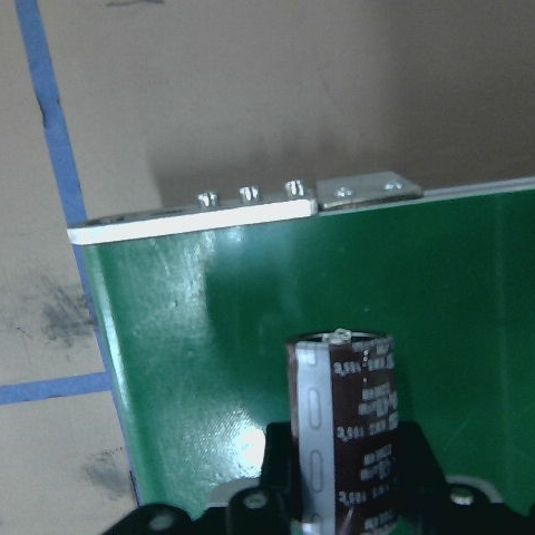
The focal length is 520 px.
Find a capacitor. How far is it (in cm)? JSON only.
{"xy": [341, 370], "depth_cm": 13.0}
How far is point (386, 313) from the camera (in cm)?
17.2
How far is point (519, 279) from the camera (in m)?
0.17
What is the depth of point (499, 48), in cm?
21.4
